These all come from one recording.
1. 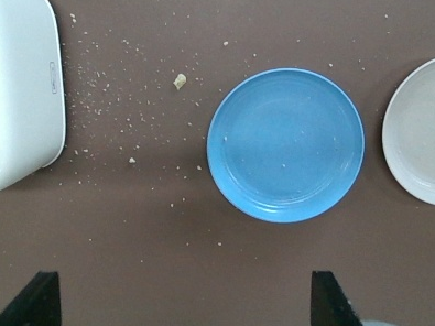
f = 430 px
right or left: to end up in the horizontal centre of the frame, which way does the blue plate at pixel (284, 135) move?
left

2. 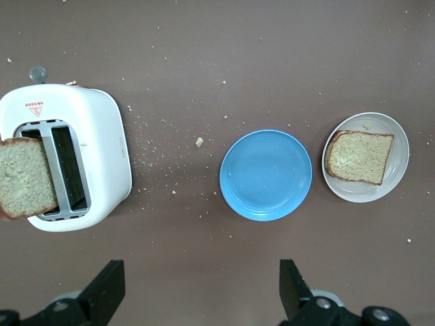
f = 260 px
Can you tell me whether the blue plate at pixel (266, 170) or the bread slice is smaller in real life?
bread slice

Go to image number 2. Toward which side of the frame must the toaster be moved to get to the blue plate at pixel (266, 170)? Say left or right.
right

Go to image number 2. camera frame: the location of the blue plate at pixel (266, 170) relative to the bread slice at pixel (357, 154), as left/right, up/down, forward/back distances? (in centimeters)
left by 19.4; down by 3.4; forward by 0.7

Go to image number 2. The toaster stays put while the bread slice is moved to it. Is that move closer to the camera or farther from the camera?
closer

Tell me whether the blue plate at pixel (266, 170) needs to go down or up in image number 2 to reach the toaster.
up

